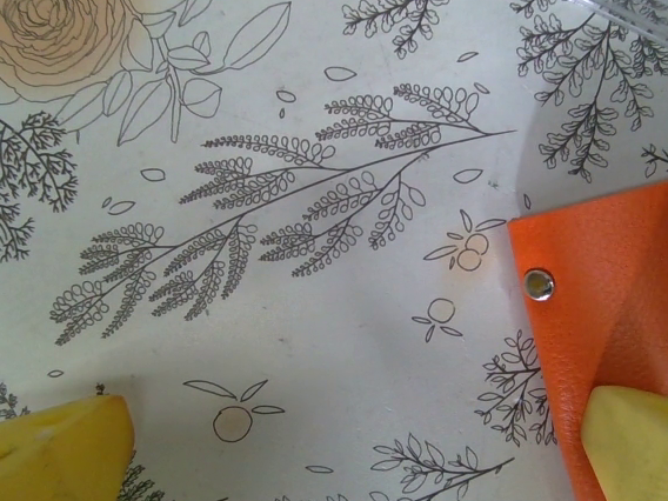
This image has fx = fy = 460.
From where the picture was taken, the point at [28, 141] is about 106 millimetres away.
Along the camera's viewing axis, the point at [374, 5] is 104 millimetres out.
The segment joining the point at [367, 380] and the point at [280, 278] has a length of 30 millimetres.
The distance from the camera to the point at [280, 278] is 102 millimetres.
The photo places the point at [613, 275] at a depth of 88 millimetres.
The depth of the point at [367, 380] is 101 millimetres.
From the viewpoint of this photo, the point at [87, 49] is 106 millimetres away.
